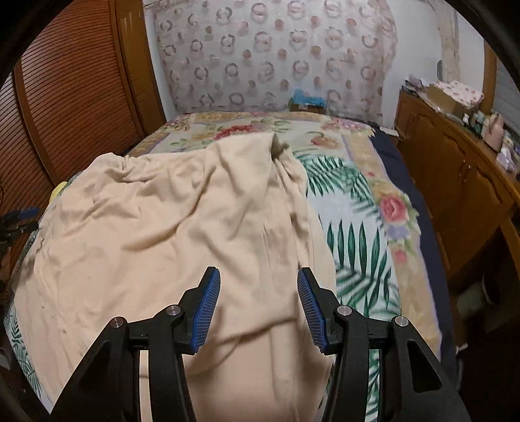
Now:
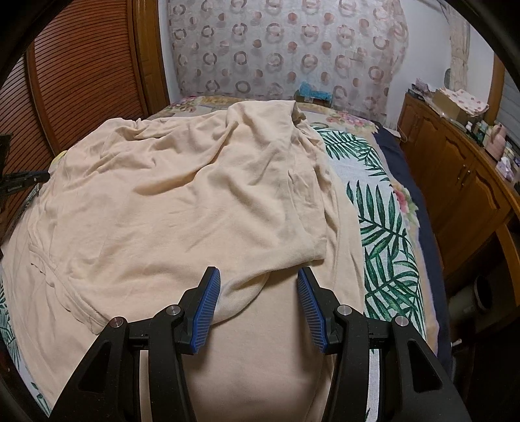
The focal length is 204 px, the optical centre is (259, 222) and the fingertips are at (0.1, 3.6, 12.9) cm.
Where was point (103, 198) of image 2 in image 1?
[98, 248]
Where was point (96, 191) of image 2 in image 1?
[91, 241]
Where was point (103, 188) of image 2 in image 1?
[97, 238]
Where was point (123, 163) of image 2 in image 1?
[113, 210]
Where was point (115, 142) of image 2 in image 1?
[105, 184]
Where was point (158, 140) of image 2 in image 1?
[143, 185]
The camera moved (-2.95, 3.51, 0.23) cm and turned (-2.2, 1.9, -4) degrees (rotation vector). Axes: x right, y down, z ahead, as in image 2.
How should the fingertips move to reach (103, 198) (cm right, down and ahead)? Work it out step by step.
Match in image 1: (98, 248)
Lens distortion: too large to triangulate
Depth ≈ 16.3 cm
Right of the camera ≈ -16.1 cm
Down from the camera ≈ -2.5 cm
From the fingertips = (right, down, depth) - fingertips = (-16.1, -2.5, 16.3) - (0.1, 3.6, 12.9) = (-16.2, -6.1, 3.4) cm
Between the fingers? no
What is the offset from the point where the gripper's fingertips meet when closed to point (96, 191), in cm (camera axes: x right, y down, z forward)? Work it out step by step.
Match in image 1: (91, 241)
Lens distortion: too large to triangulate
Depth ≈ 16.6 cm
Right of the camera ≈ -17.7 cm
Down from the camera ≈ -3.3 cm
From the fingertips = (right, down, depth) - fingertips = (-17.7, -3.3, 16.6) - (0.1, 3.6, 12.9) = (-17.8, -6.9, 3.7) cm
Between the fingers? no
